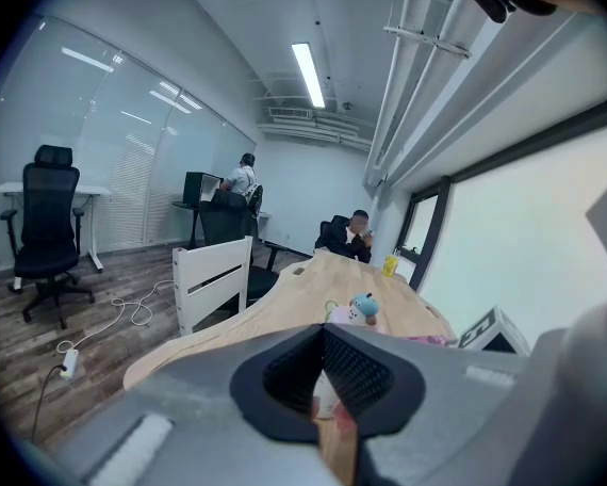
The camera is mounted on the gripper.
Q: From the viewpoint of this shot, is the point at (399,215) under 4.2 feet away?
A: no
Q: please estimate depth for the point at (251,116)
A: 10.0 feet
Q: How much farther than the point at (228,311) is the point at (178,192) from the camera?
A: 3.3 feet
Q: Find the depth of the point at (375,243).
A: 8.3 feet
